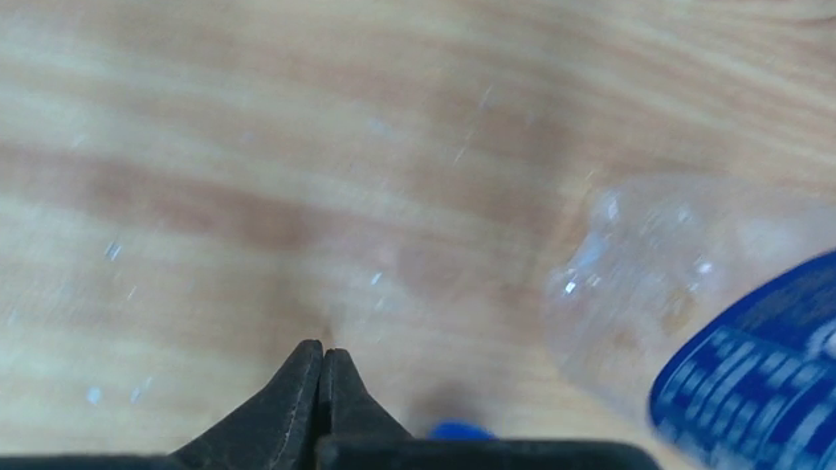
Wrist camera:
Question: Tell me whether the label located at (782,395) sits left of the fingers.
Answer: no

